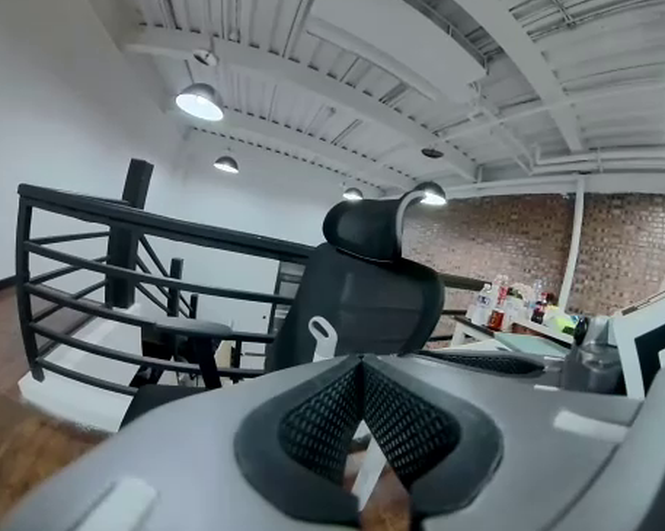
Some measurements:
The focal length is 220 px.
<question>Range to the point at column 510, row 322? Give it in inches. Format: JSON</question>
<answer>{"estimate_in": 37.7}</answer>
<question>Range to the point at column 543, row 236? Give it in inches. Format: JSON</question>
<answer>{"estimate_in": 89.0}</answer>
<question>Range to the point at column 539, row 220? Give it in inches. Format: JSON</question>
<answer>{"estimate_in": 91.8}</answer>
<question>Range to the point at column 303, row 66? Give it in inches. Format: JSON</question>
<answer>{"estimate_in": 81.2}</answer>
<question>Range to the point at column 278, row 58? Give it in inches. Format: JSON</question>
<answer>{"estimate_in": 76.9}</answer>
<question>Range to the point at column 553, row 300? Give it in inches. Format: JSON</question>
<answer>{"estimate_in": 80.1}</answer>
